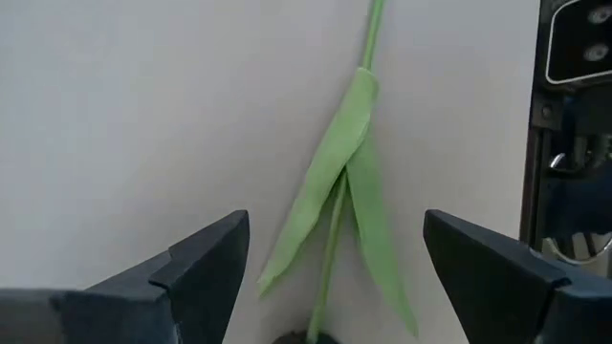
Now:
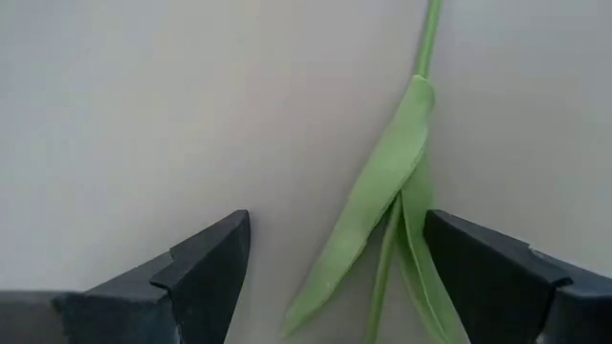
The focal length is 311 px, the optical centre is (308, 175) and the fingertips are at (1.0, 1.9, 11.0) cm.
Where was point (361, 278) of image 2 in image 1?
[313, 240]
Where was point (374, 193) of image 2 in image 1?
[327, 174]
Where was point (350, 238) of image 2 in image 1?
[308, 212]
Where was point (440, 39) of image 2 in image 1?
[381, 36]
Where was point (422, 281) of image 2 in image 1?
[365, 244]
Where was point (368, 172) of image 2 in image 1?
[321, 151]
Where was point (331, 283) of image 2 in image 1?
[292, 250]
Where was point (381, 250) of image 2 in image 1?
[331, 219]
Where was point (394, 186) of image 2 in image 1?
[341, 162]
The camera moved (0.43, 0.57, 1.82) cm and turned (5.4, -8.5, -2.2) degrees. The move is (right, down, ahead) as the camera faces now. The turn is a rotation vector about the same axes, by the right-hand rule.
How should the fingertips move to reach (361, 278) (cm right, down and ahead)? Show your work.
Same point in image 1: (313, 240)
Lens distortion: small
Without the rotation = (313, 240) rotated by (-5.4, 8.5, 2.2) degrees = (357, 273)
Parallax in y = 273 - 278 = -5 px, too small to triangulate
Depth ≈ 10.7 cm
Right of the camera = (x - centre x) * depth / focal length = (361 - 308) * 10.7 / 311 = 1.8 cm
Down from the camera = (y - centre y) * depth / focal length = (278 - 175) * 10.7 / 311 = 3.5 cm
From the fingertips = (right, down, depth) - fingertips = (1.8, 3.5, 10.7) - (1.0, 1.9, 11.0) = (0.8, 1.6, -0.3) cm
If I closed now, would that point be between the fingertips? maybe
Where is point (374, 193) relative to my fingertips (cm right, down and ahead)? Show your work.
Same point in image 1: (327, 174)
Lens distortion: small
Without the rotation = (327, 174) rotated by (-5.4, 8.5, 2.2) degrees = (374, 205)
Parallax in y = 205 - 193 = 12 px
Pixels from centre = 205 - 175 = 30 px
Depth = (focal length * move down - pixels from centre * move ahead) / parallax = (311 * 0.57 - 30 * 1.82) / 12 = (177.27 - 54.6) / 12 = 122.67 / 12 = 10.2 cm
Right of the camera = (x - centre x) * depth / focal length = (374 - 308) * 10.2 / 311 = 2.2 cm
Down from the camera = (y - centre y) * depth / focal length = (193 - 175) * 10.2 / 311 = 0.6 cm
From the fingertips = (right, down, depth) - fingertips = (2.2, 0.6, 10.2) - (1.0, 1.9, 11.0) = (1.2, -1.3, -0.8) cm
If I closed now, would that point be between the fingertips? maybe
